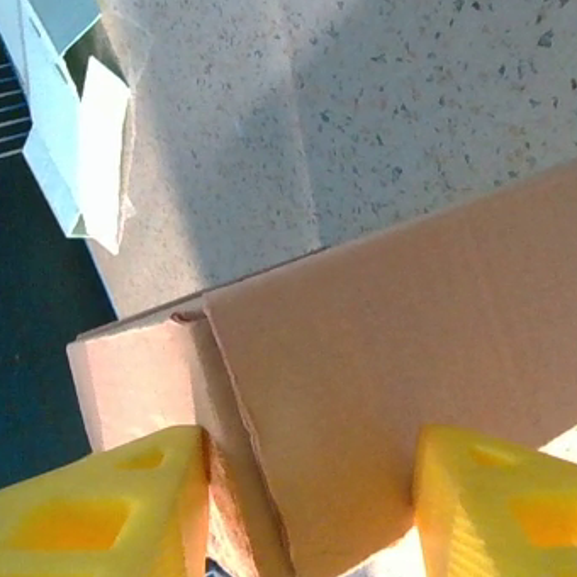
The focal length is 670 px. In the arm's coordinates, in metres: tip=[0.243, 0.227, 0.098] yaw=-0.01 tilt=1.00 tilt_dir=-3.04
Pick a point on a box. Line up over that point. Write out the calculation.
Box: at (501, 316)
Going straight down, the gripper lands at: (340, 447)
Gap right in the picture ≈ -0.001 m
Gap up in the picture ≈ 0.008 m
Picture right, in the arm's axes = (cos(yaw), sin(yaw)) = (cos(-0.01), sin(-0.01)) = (1.000, -0.010)
Picture up, in the arm's axes = (-sin(yaw), cos(yaw)) = (0.010, 1.000)
Move = gap right × picture right + gap up × picture up = -0.001 × (1.000, -0.010) + 0.008 × (0.010, 1.000) = (-0.001, 0.008) m
New position = tip + move = (0.243, 0.227) + (-0.001, 0.008) = (0.242, 0.235) m
Distance to move = √((-0.001)² + 0.008²) = 0.008 m
Lined up before moving (within 0.02 m)? 0.008 < 0.02, so yes
